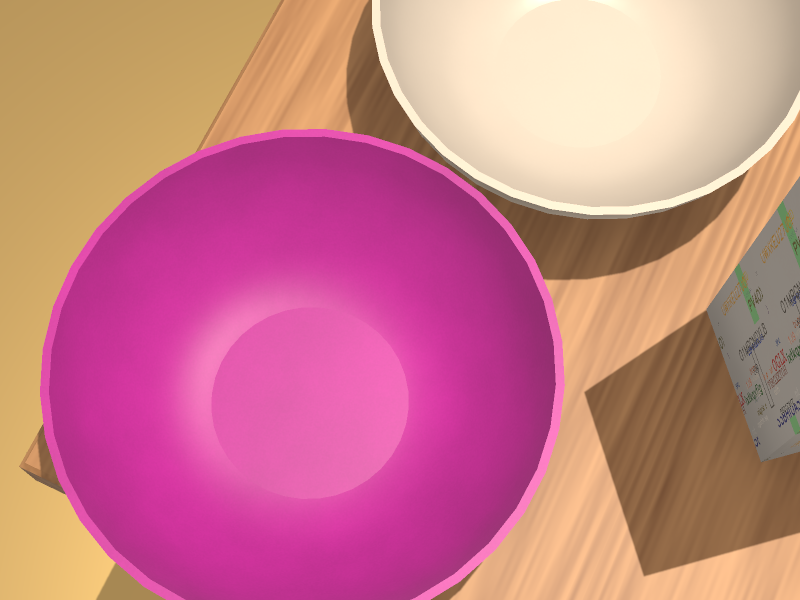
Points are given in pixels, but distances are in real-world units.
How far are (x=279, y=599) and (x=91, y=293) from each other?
0.124 metres

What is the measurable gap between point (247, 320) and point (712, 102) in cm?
19.8

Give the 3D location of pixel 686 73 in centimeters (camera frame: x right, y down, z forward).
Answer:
(11.4, -9.0, 55.7)

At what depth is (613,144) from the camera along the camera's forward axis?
549 mm

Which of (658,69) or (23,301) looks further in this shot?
(23,301)

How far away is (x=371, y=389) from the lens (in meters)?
0.517

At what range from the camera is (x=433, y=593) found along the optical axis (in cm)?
44.8

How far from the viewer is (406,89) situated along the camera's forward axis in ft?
1.695

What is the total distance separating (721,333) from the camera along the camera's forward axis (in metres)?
0.520

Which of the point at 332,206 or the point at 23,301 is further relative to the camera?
the point at 23,301

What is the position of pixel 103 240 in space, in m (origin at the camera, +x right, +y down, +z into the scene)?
(-0.103, -0.021, 0.487)

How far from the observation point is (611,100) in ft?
1.820

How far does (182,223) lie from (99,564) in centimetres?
87.5

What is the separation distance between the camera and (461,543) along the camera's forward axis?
0.469 meters

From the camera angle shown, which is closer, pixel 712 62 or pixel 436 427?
pixel 436 427

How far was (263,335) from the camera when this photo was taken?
523 mm

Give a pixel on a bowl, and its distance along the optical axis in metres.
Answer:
(302,374), 0.518 metres

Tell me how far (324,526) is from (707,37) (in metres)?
0.243
